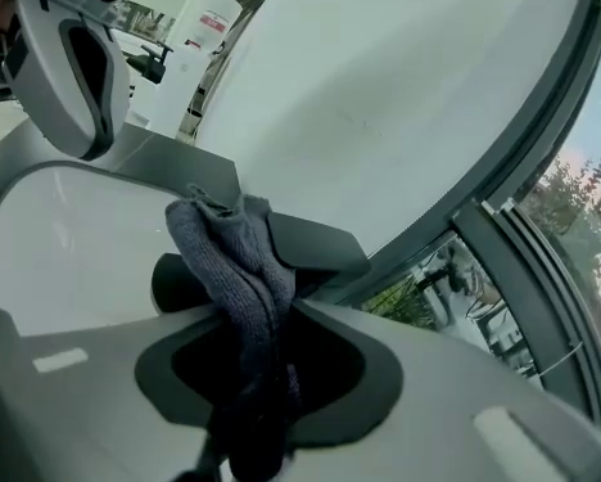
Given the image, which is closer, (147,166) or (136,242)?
(136,242)

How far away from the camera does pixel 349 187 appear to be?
25.8 centimetres

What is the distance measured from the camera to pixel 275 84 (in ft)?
1.598

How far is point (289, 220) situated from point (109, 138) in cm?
12.2

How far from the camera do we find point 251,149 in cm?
51.4

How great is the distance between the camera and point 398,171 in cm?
23.6

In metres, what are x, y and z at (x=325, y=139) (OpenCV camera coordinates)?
(0.046, -0.169, 0.299)

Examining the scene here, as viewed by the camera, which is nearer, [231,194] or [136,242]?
[136,242]

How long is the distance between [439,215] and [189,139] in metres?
2.236

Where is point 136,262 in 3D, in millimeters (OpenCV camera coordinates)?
(-218, 39, 212)

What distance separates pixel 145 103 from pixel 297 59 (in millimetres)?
1700

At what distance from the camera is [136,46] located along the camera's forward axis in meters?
1.530

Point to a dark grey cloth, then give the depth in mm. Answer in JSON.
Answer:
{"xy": [234, 266], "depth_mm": 94}

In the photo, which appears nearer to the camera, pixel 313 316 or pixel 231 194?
pixel 313 316

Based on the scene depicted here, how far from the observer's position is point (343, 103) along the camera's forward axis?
10.99 inches

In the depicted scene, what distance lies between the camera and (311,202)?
0.306 m

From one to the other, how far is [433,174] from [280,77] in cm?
52.4

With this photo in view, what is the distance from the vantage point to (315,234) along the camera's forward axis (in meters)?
0.141
